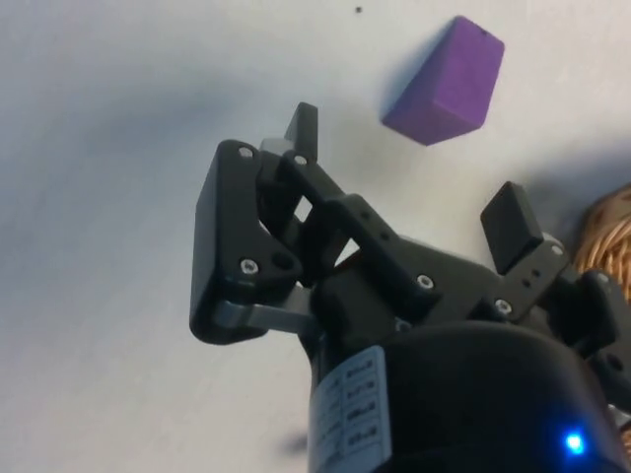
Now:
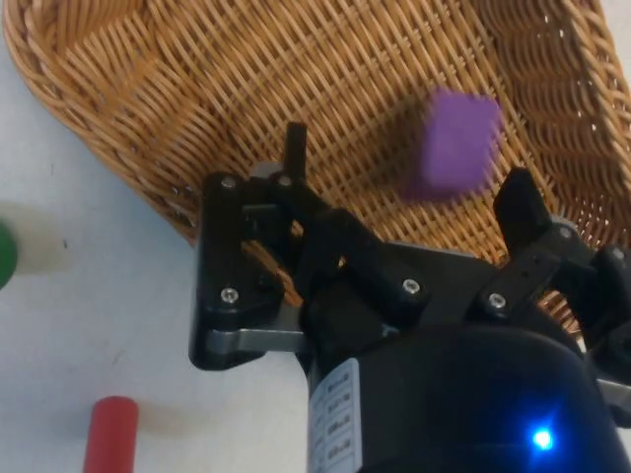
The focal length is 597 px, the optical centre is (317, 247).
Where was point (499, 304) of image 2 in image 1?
moved
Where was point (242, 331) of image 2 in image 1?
moved
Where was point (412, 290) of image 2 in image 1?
moved
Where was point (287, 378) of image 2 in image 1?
hidden
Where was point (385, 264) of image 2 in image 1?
moved
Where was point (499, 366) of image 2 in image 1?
on the gripper
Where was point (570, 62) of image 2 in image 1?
out of view
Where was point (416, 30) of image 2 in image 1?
out of view
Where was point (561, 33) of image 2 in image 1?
out of view
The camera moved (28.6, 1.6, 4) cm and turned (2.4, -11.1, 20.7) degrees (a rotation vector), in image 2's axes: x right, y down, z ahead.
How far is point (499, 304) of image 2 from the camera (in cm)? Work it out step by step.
In image 1: it moved, so can't triangulate
Depth by eye ≈ 13.9 cm
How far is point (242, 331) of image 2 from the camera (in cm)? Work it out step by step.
In image 1: it moved, so can't triangulate
Depth by eye ≈ 14.3 cm
